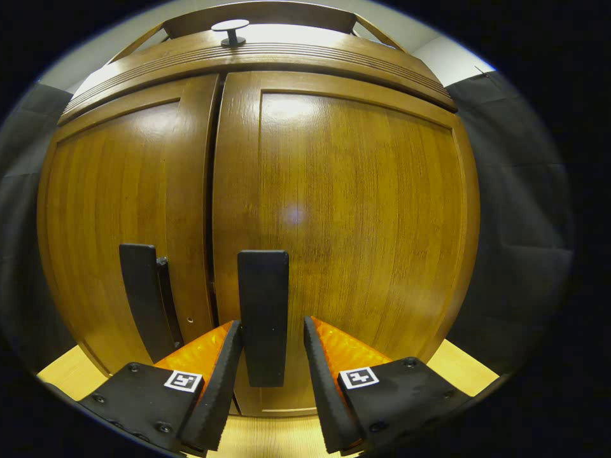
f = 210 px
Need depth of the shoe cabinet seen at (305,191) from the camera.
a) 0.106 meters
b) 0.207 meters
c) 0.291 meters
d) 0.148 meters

d

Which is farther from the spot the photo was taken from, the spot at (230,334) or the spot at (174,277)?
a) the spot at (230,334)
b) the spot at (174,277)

b

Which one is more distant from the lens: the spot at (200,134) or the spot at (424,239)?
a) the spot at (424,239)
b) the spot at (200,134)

a

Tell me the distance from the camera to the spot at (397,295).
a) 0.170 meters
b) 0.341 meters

a

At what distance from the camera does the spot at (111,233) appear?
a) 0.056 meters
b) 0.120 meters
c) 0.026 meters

b

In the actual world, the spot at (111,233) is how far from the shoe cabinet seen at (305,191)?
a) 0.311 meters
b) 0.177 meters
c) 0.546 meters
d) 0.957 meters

b

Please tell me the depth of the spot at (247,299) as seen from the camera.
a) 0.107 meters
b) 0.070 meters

a

